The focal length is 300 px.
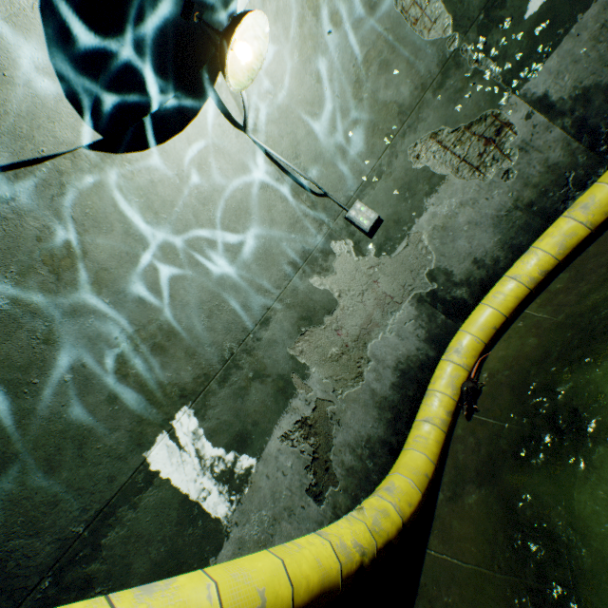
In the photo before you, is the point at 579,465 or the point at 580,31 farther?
the point at 580,31

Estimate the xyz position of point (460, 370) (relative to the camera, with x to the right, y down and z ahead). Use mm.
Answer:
(2082, 892, 4051)

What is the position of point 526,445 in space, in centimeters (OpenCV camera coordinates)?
(234, 148, 319)

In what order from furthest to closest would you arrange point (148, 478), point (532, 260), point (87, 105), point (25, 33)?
point (532, 260) > point (148, 478) > point (87, 105) > point (25, 33)

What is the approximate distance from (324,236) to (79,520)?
384 cm

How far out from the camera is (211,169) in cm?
326

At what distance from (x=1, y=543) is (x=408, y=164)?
533 cm

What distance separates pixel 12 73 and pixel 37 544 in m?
2.74

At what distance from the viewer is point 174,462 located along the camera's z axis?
9.09 feet

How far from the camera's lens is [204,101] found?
2844 mm

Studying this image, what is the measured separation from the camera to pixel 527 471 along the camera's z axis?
9.87 feet

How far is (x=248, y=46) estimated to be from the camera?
2061 mm

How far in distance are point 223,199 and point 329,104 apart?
180 centimetres

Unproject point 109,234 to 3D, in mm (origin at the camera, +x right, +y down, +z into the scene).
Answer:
(-1659, -596, 2596)

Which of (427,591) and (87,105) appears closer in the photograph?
(87,105)

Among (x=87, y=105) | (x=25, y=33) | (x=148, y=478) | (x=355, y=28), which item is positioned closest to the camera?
(x=25, y=33)

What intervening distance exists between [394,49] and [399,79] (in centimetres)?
31

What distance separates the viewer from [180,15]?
6.73 ft

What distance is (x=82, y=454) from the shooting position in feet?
7.67

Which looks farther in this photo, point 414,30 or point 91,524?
point 414,30

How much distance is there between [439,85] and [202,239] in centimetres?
359

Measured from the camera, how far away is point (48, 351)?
228 centimetres

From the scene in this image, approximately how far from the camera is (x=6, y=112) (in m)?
1.56
